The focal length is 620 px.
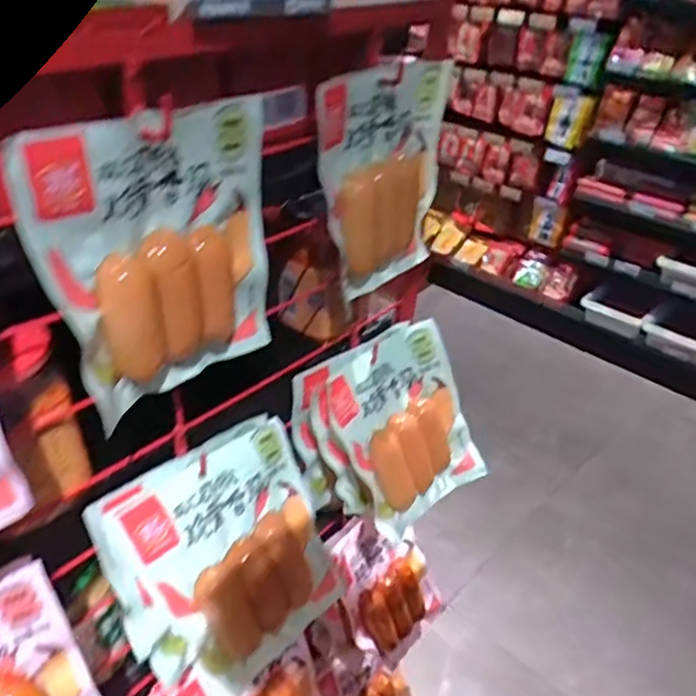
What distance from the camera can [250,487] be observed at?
1.339 ft

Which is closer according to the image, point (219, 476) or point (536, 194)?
point (219, 476)

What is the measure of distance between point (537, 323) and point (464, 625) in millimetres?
1518

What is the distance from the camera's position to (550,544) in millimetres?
1909

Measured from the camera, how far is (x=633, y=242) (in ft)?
7.707

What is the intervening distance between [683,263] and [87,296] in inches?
96.55

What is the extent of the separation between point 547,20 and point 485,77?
0.361m

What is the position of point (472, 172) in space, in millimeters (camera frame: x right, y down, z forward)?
(545, -772, 2769)

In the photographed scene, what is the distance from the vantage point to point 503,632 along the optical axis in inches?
63.76

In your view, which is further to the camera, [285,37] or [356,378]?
[356,378]

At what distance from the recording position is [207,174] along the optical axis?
1.034 ft

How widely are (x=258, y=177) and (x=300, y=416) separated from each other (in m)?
0.210

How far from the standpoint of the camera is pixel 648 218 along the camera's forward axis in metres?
2.278

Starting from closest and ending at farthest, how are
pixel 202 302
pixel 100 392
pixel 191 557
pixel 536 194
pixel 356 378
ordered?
pixel 100 392
pixel 202 302
pixel 191 557
pixel 356 378
pixel 536 194

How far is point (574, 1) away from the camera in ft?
7.149

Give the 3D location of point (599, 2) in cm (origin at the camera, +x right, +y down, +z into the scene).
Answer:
(82.6, -113.6, 209.5)

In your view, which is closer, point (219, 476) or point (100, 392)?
point (100, 392)

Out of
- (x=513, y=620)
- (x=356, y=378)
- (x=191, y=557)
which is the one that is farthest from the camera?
(x=513, y=620)

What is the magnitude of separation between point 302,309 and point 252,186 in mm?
157

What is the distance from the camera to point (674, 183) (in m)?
2.235

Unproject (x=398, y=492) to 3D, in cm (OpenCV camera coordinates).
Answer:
(4.1, 11.7, 50.1)

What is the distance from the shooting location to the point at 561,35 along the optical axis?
2.190 m

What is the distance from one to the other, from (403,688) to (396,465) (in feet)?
1.387
